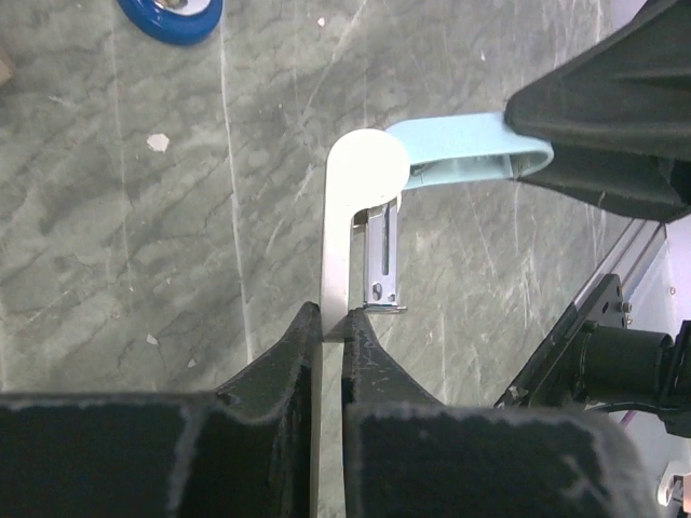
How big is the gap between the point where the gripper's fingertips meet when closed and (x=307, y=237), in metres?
0.07

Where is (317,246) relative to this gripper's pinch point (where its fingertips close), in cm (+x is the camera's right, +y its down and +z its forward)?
(-1.0, -2.4, 6.1)

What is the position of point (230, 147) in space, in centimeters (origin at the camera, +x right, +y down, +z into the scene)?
(-4.5, -4.3, 18.2)

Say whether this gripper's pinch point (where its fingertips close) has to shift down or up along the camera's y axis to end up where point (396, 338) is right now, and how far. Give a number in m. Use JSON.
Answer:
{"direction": "down", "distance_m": 0.023}

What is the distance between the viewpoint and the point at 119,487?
0.03 m

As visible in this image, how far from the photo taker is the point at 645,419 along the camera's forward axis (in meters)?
0.49

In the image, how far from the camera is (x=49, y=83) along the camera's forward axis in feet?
0.47

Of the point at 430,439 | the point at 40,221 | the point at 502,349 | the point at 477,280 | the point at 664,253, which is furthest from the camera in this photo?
the point at 664,253

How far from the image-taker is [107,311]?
0.503 feet

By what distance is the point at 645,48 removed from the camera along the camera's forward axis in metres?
0.15

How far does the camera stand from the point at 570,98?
14.7 centimetres

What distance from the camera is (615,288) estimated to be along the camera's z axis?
1.429 feet

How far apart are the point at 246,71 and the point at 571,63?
11.9 centimetres

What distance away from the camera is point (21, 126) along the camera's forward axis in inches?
5.42

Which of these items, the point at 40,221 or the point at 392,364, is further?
the point at 40,221

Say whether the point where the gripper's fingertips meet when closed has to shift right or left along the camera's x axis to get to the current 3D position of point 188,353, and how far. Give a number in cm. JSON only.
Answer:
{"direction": "left", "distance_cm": 5.5}

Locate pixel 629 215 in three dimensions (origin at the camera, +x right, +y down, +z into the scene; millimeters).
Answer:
(118, -18, 189)

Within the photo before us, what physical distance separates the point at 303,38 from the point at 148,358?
14.7 centimetres

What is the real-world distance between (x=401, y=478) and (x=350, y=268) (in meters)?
0.11

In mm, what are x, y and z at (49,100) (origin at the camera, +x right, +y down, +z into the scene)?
(-90, -48, 142)

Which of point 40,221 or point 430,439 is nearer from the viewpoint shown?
point 430,439

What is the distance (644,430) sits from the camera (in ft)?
1.61

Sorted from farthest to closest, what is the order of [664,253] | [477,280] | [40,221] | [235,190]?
[664,253] > [477,280] > [235,190] > [40,221]

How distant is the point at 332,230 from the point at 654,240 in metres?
0.55

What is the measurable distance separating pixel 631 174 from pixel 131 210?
0.596 feet

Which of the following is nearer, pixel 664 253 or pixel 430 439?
pixel 430 439
